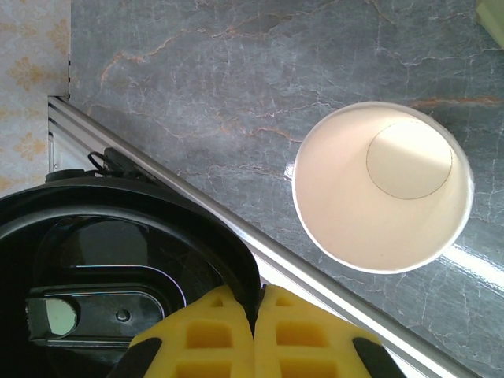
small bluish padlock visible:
No
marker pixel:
Not found
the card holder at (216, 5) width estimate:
No card holder in this image
